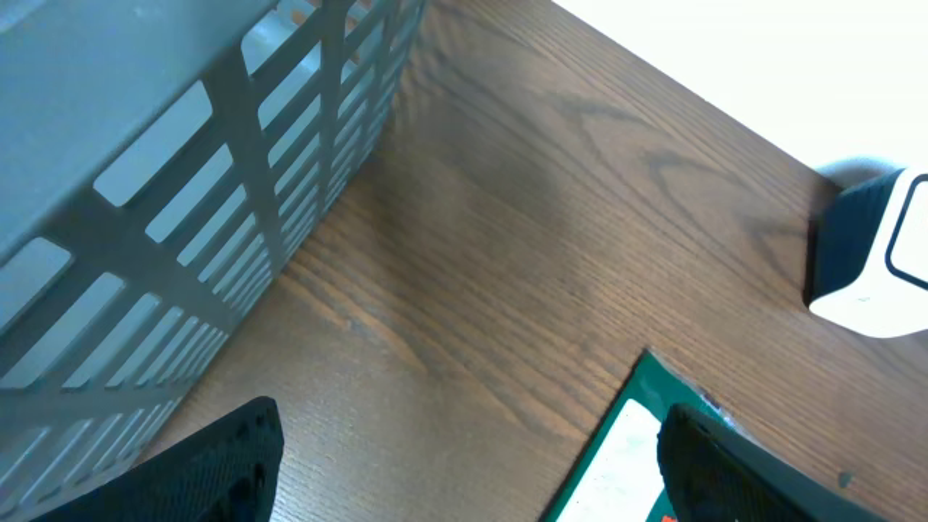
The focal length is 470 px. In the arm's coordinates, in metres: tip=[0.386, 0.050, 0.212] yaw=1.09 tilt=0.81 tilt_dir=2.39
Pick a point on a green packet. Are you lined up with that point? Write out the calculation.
Green packet: pixel (614, 485)
Where the gripper would land if lowered vertically: (370, 418)
Gap right in the picture ~ 0.167 m
Gap up in the picture ~ -0.043 m
Picture right, in the arm's axes = (cos(yaw), sin(yaw)) = (cos(1.09), sin(1.09)) = (0.462, 0.887)
Picture up, in the arm's axes = (-sin(yaw), cos(yaw)) = (-0.887, 0.462)
Move = gap right * picture right + gap up * picture up = 0.167 * (0.462, 0.887) + (-0.043) * (-0.887, 0.462) = (0.115, 0.128) m
Target = tip + move = (0.386, 0.050) + (0.115, 0.128) = (0.501, 0.178) m
Distance to move = sqrt(0.115**2 + 0.128**2) = 0.172 m
Lined up (within 0.02 m)? 0.172 >= 0.02, so no
